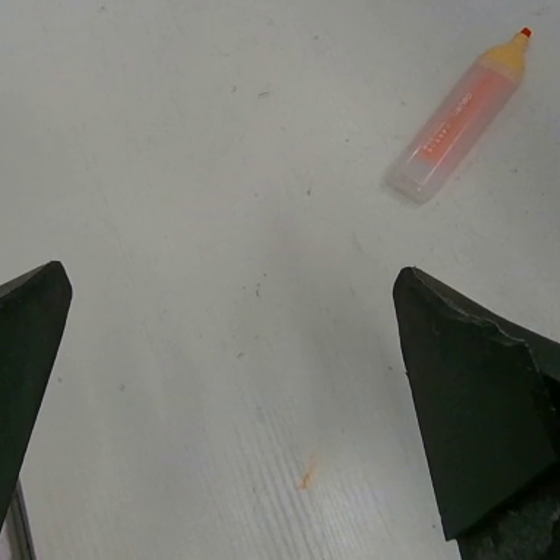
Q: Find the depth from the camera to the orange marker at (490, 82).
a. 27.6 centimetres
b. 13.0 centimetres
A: a
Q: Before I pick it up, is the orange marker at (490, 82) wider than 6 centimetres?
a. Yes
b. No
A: b
